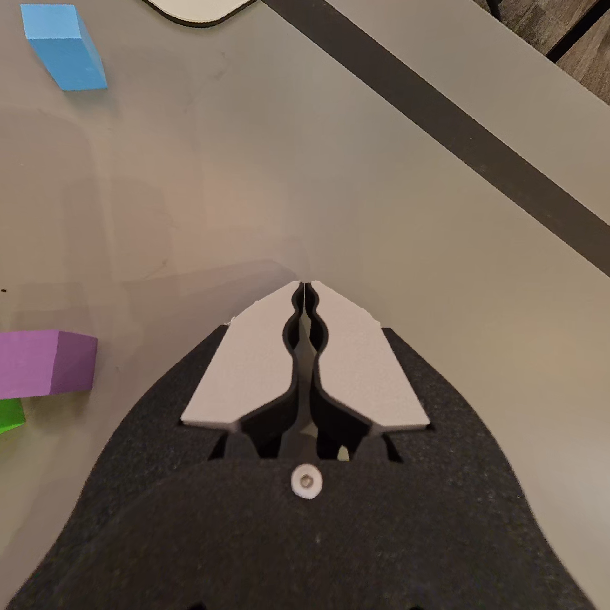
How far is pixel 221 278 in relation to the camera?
0.479 ft

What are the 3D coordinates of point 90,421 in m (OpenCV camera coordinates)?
(-0.099, 0.054, 0.119)

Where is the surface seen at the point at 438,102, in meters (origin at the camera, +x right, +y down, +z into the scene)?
(0.112, -0.169, 0.214)

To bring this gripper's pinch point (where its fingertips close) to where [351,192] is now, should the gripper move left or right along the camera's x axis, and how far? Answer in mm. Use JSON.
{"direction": "right", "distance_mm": 32}

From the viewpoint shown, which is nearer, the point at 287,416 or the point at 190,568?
the point at 190,568

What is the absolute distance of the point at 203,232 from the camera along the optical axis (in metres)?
0.150

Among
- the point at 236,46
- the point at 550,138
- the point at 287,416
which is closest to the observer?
the point at 287,416

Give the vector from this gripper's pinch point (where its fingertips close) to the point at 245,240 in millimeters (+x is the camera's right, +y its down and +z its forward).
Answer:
(-37, -28, 11)

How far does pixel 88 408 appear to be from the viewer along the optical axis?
11.9 centimetres

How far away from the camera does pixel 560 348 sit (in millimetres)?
177

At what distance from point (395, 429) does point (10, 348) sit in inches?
5.51

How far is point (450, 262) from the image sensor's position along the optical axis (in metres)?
0.178

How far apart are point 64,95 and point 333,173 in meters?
0.170

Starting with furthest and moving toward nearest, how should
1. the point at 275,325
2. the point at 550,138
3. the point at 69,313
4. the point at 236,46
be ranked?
the point at 550,138
the point at 236,46
the point at 69,313
the point at 275,325

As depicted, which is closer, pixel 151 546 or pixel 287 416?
pixel 151 546

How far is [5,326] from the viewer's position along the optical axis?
0.397 feet

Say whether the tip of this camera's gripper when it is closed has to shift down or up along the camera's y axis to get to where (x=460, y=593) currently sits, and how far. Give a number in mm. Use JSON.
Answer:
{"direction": "down", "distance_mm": 53}

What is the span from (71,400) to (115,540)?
0.361 ft

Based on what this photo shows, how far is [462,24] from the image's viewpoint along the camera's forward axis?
24.6 centimetres

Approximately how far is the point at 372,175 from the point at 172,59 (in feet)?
0.517

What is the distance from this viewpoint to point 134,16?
0.581 ft

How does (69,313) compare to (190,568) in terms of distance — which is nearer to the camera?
(190,568)

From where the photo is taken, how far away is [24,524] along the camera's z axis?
0.106 metres

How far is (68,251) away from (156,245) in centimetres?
4.2

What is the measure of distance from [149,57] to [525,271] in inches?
11.92

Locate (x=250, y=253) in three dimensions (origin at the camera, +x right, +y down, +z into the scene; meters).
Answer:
(-0.033, -0.031, 0.153)

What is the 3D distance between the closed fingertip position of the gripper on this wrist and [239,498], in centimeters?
10.7
